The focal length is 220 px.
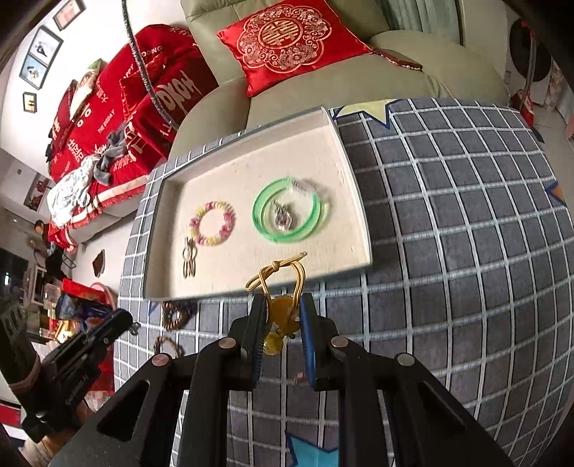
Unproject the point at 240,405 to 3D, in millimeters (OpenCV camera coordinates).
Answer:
(-45, 176, 193)

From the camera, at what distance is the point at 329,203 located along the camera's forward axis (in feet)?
0.744

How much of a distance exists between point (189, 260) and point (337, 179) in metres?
0.215

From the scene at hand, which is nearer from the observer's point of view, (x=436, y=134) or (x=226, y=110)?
(x=436, y=134)

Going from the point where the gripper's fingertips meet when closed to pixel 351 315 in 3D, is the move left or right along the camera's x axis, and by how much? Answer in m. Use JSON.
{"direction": "right", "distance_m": 0.062}

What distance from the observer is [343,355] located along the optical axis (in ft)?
0.229

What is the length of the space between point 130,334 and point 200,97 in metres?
1.075

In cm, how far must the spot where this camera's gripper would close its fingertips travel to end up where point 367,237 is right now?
9.1

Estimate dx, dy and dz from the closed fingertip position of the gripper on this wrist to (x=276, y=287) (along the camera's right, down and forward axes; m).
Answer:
(-0.006, 0.005, 0.085)

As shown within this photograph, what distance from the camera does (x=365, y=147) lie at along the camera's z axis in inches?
9.17

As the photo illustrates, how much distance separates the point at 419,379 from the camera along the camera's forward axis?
0.173ft

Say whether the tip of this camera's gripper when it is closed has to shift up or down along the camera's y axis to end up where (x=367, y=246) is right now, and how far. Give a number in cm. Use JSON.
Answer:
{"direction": "up", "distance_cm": 3.5}

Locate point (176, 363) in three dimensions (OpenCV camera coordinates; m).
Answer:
(-0.039, 0.044, 0.068)

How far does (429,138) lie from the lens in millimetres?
200

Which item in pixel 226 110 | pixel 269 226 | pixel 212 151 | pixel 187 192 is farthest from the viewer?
pixel 226 110

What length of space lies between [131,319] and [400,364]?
218 millimetres

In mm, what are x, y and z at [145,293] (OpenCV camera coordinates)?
(-191, 67, 262)

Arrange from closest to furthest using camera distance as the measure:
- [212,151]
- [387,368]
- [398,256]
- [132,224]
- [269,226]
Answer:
[387,368] → [398,256] → [269,226] → [212,151] → [132,224]

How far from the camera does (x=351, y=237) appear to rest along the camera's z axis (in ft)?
0.676

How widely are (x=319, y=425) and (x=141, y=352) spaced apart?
0.296m

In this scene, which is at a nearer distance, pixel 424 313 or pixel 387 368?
pixel 387 368

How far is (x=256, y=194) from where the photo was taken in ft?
0.886

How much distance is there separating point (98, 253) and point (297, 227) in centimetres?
239.1

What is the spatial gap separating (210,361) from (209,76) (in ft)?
4.364

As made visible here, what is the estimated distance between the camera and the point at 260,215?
250mm

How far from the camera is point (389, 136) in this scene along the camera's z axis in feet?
0.734

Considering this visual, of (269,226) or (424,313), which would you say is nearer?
(424,313)
